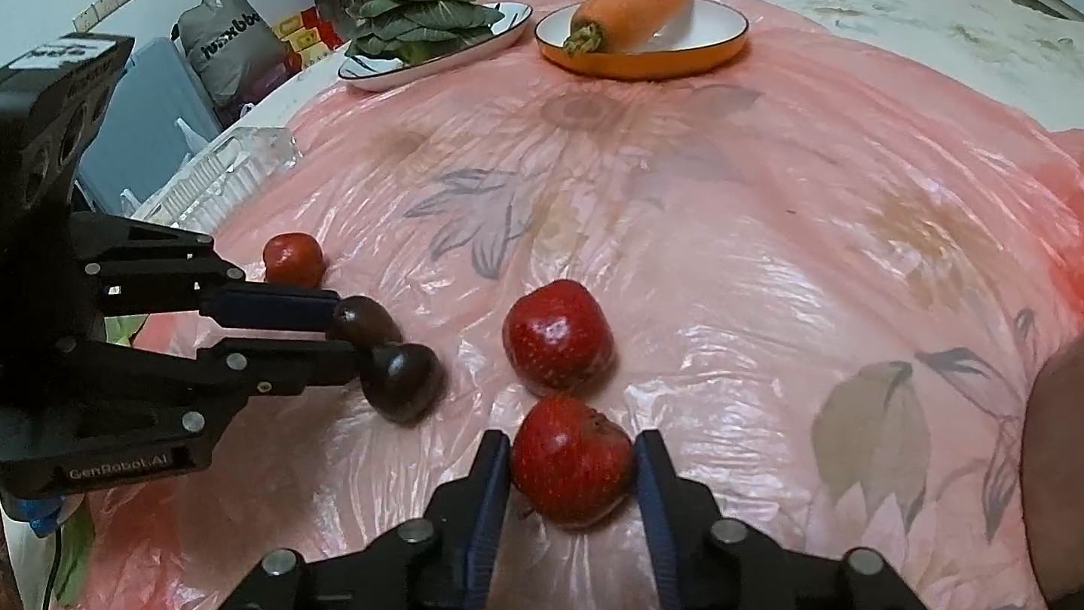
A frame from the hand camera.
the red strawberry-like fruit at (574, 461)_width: 3.0 centimeters
